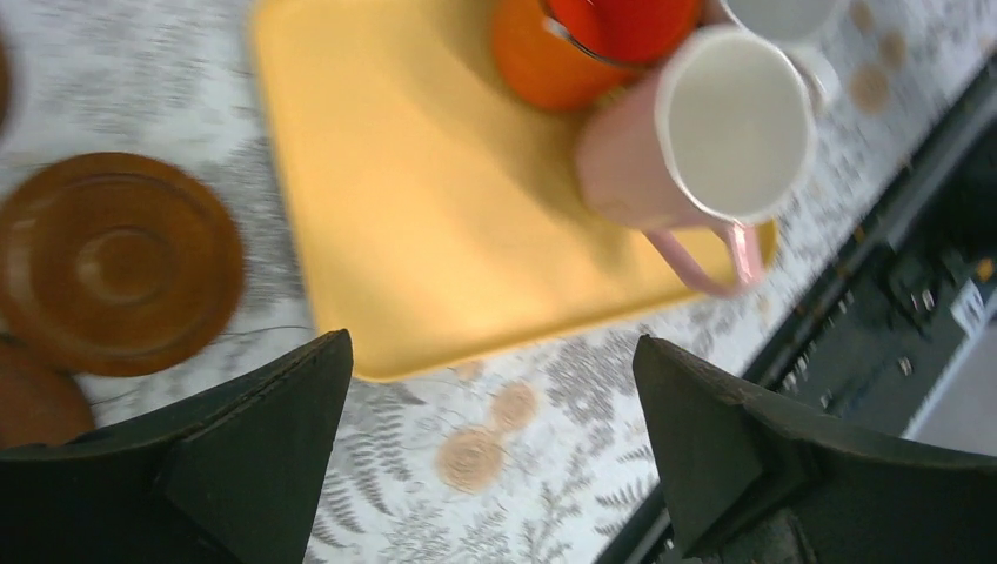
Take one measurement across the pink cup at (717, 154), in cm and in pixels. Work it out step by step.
Physical size ≈ 8.4 cm
Opposite edges: (634, 87), (779, 205)
Size in the image = sqrt((779 - 634)^2 + (205 - 87)^2) = 187 px
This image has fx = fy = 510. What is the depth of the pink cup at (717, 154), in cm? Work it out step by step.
Depth = focal length * physical size / size in the image = 510 * 8.4 / 187 = 22.9 cm
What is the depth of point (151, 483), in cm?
6.4
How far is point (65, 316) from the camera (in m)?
0.24
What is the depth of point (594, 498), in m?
0.33
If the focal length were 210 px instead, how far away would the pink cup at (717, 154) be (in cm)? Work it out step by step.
Depth = focal length * physical size / size in the image = 210 * 8.4 / 187 = 9.4 cm
